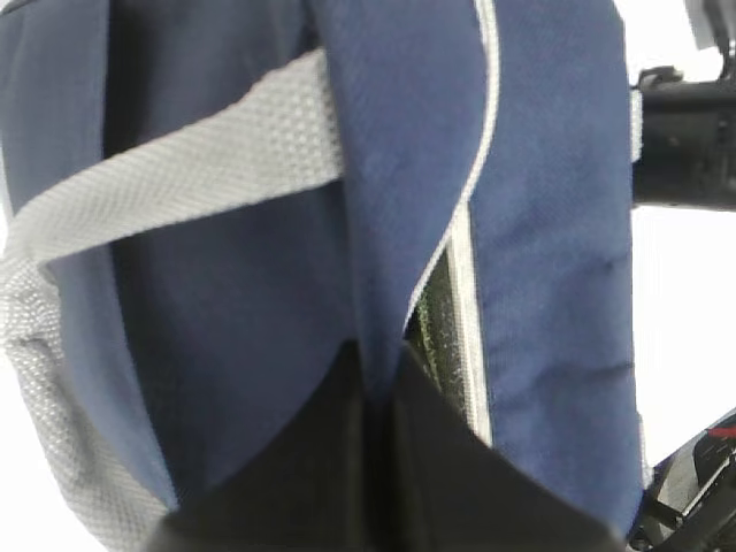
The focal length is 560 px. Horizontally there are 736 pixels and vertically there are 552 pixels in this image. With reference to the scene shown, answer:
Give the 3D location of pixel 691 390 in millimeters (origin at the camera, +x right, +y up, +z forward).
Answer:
(315, -130, 555)

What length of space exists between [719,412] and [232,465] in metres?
0.61

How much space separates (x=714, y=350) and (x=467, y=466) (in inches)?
23.55

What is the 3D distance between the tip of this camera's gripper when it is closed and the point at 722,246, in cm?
55.5

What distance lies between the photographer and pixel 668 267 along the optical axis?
51.7cm

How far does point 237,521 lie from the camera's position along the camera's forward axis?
0.06 meters

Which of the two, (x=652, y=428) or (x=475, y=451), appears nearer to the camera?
(x=475, y=451)

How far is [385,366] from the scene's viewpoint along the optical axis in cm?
10.0

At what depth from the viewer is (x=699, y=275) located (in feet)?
1.77

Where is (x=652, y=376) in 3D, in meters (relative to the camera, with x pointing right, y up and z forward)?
(0.261, -0.110, 0.523)

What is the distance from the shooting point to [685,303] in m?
0.54

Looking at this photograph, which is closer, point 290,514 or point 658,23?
point 290,514

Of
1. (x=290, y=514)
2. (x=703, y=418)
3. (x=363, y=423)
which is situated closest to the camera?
(x=290, y=514)

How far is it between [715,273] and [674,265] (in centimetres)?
6.8

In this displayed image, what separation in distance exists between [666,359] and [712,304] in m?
0.08

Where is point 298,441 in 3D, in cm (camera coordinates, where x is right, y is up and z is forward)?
(-1.0, -2.6, 7.9)

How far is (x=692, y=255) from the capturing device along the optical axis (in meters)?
0.53

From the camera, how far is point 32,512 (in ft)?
0.93

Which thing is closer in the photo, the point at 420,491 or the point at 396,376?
the point at 420,491

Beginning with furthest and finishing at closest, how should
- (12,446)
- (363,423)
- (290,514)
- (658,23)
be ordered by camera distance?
(658,23)
(12,446)
(363,423)
(290,514)

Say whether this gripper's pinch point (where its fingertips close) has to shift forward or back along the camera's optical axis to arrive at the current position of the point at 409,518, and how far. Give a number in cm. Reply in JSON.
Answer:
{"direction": "back", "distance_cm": 5.7}

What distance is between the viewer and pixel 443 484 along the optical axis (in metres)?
0.07

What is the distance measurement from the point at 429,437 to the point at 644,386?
0.51m

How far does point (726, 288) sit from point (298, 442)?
608 millimetres

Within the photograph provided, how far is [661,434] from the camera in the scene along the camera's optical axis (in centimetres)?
54.0

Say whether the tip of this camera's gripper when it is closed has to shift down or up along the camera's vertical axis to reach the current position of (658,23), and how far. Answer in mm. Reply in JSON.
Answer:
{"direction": "up", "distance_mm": 201}

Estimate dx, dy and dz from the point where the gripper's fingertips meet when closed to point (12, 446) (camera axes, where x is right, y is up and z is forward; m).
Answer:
(-0.174, -0.060, 0.156)
